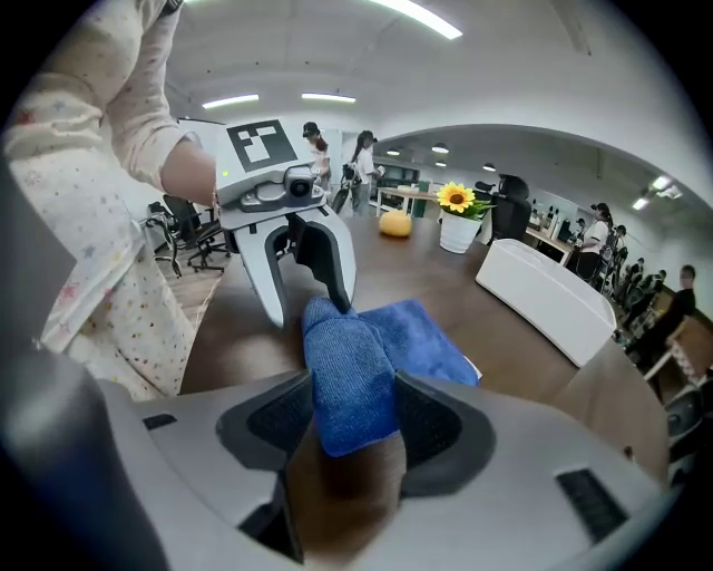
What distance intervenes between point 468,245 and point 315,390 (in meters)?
0.50

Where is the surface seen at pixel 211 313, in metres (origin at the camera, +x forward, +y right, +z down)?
(0.191, -0.200, 0.033)

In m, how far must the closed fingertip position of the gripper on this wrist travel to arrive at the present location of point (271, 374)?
0.09

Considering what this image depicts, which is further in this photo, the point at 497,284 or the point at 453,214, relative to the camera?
the point at 453,214

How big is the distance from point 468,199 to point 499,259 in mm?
193

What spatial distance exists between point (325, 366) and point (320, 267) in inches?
4.43

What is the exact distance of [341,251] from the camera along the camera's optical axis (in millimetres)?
162

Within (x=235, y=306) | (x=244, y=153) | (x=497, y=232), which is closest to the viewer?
(x=244, y=153)

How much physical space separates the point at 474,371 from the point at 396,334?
90 mm

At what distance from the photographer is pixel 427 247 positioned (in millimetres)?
442

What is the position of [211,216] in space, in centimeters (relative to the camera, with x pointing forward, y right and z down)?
(197.0, -218.8, -111.6)

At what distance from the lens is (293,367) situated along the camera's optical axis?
150 millimetres

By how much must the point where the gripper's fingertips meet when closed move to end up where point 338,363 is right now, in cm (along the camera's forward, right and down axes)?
(0.7, -0.5, -0.1)

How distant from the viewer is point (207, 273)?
5.817 feet

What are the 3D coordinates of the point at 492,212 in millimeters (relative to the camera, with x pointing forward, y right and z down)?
(1110, 1159, -657)

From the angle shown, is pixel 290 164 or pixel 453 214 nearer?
pixel 290 164

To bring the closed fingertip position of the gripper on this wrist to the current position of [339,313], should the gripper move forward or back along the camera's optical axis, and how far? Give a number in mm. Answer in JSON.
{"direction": "forward", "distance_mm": 45}

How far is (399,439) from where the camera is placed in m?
0.10

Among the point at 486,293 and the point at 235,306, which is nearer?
the point at 235,306

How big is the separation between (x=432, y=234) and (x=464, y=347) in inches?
18.99

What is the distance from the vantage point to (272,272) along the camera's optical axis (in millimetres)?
131

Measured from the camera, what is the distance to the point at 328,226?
16.5cm

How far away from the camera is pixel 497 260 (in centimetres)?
25.4

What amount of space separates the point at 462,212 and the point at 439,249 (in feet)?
0.39

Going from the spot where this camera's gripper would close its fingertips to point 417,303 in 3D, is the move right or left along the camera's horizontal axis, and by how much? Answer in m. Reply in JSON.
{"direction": "right", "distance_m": 0.092}

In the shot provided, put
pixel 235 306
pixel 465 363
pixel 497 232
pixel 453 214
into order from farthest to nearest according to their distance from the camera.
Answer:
pixel 497 232
pixel 453 214
pixel 235 306
pixel 465 363

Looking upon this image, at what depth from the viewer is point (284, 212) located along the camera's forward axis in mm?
148
